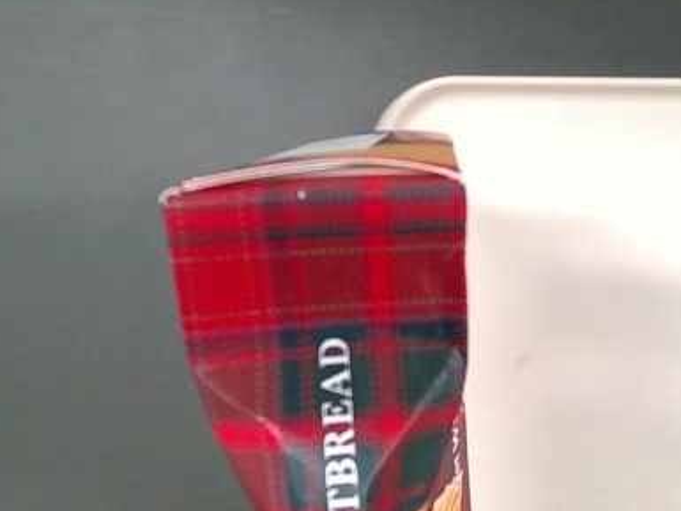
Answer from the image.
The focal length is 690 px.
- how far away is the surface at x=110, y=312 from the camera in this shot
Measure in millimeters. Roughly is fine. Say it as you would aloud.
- Three hundred forty millimetres.
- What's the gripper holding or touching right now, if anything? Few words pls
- Can't see the gripper
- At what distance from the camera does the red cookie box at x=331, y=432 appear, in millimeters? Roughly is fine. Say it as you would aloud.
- Ninety-seven millimetres.
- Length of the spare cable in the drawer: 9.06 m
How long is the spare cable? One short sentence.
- The spare cable is 9.06 m long.
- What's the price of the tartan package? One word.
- Unknown
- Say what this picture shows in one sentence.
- A red tartan package with white lettering ending in "TBREAD" sits in front of a pale, round-cornered tray-like object on a dark grey surface.
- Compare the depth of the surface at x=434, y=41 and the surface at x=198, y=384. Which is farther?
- The surface at x=434, y=41.
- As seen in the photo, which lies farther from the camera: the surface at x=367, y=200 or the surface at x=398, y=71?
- The surface at x=398, y=71.
